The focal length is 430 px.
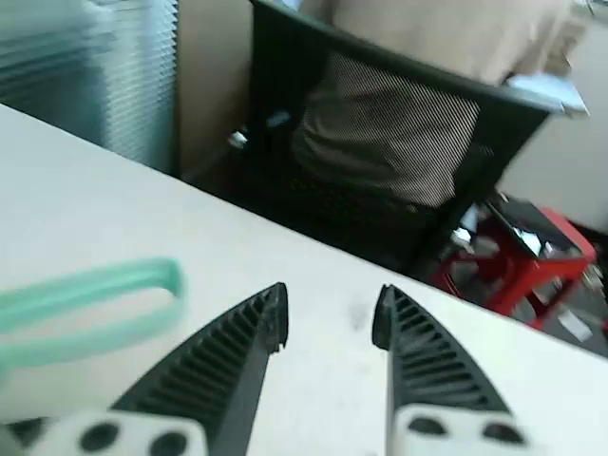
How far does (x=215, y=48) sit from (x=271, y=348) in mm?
1121

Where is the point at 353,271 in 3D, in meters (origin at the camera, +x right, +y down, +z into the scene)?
(0.066, 0.059, 0.516)

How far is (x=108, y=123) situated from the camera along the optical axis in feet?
3.272

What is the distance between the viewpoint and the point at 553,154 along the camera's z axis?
2.007 metres

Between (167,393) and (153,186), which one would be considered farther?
(153,186)

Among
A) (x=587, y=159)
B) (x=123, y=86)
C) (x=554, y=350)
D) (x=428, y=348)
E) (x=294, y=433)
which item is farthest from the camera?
(x=587, y=159)

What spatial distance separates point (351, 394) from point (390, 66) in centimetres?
47.2

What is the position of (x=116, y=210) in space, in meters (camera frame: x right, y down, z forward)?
(-0.216, -0.013, 0.513)

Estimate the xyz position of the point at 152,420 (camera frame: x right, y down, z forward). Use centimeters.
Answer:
(-2.7, 3.6, 7.9)

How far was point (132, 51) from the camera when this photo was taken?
980 millimetres

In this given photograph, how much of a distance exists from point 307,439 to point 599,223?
89.22 inches

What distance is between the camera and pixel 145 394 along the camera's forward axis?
9.2cm

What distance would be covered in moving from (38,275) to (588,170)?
2.250m

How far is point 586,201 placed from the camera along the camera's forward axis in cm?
207.1

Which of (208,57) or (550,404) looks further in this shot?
(208,57)

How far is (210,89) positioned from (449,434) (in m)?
1.220

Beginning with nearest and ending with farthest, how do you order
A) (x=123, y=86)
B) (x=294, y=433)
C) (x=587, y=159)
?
(x=294, y=433), (x=123, y=86), (x=587, y=159)

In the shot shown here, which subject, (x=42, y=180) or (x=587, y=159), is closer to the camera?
(x=42, y=180)

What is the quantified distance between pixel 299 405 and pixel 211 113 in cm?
101.7

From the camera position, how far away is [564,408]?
43.3 cm

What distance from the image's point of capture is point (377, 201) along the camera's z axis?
0.816 m

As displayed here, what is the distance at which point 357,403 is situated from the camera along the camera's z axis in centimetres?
39.1

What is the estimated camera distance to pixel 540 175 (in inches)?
81.95
